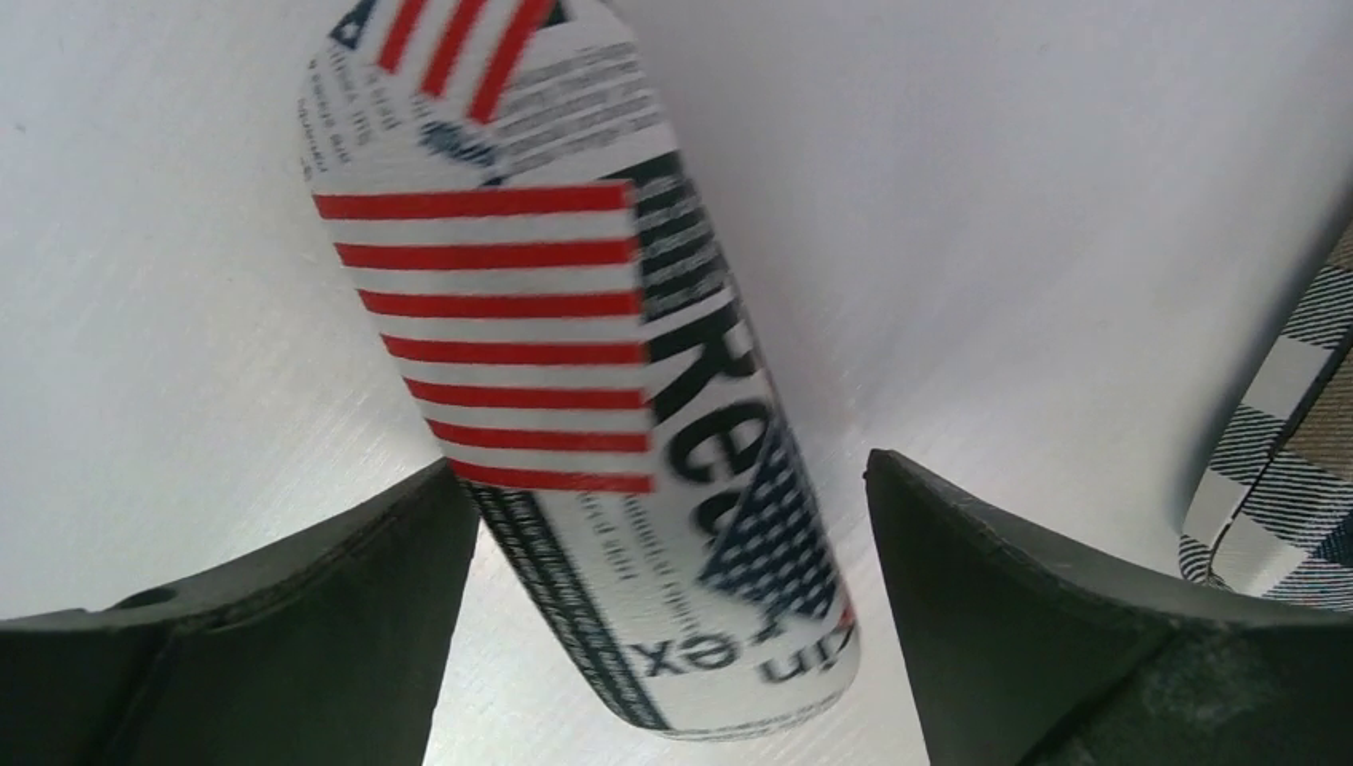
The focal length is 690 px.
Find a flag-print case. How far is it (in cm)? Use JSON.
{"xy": [543, 319], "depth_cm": 10.3}
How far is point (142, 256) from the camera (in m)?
0.134
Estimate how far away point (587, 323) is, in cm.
10.3
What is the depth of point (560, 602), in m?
0.126
